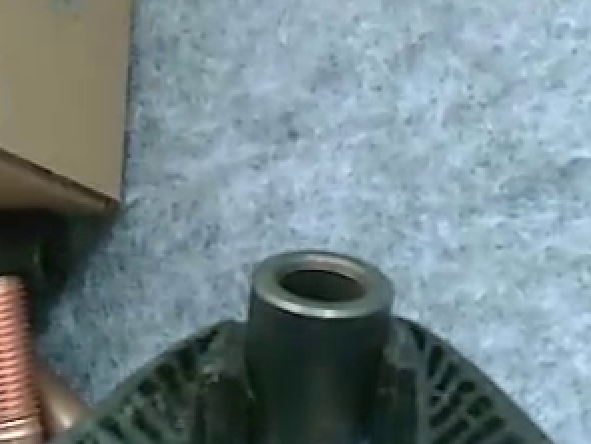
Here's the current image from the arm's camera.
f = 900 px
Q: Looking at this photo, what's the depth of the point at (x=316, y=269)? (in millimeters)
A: Roughly 124 mm from the viewpoint.
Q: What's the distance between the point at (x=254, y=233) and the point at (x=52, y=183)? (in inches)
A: Around 1.6 in.
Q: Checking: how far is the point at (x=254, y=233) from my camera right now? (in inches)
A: Roughly 7.2 in from the viewpoint.
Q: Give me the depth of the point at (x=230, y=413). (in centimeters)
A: I'd say 11.9 cm.
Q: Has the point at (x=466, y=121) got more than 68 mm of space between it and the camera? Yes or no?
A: yes
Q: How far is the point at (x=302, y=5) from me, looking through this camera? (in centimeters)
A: 19.0 cm or so.
